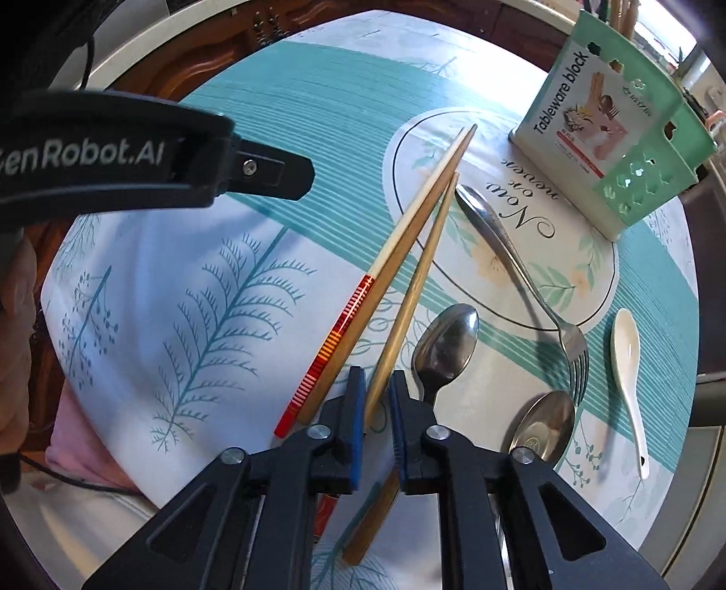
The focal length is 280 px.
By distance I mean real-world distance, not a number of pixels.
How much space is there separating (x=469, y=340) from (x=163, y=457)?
0.634ft

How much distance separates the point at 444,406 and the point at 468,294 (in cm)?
6.4

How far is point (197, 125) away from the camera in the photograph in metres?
0.06

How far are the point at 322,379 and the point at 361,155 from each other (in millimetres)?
148

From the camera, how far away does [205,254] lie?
0.15 m

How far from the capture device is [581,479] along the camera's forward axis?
0.13 metres

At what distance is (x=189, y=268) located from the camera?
14.4 cm

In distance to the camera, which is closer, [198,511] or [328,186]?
[198,511]

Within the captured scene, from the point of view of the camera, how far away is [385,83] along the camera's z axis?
0.658ft

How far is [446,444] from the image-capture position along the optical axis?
0.231 ft

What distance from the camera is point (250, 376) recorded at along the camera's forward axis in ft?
0.44

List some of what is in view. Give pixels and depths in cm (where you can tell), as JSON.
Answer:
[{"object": "red-banded chopstick", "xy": [331, 345]}, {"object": "desk", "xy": [136, 363], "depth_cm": 12.6}, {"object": "fork", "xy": [522, 267], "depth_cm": 15.2}, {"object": "white ceramic spoon", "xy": [628, 363]}, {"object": "plain bamboo chopstick", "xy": [408, 308], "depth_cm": 14.4}, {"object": "green tableware block", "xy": [612, 131]}]

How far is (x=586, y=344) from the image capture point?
137 mm

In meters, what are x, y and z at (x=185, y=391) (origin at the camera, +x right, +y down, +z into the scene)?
(-0.107, 0.046, 0.127)

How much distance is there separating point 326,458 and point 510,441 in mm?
116

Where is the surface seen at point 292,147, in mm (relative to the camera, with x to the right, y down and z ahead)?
(-58, -117, 170)

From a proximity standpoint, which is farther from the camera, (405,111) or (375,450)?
(405,111)

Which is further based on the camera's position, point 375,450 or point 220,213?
point 220,213
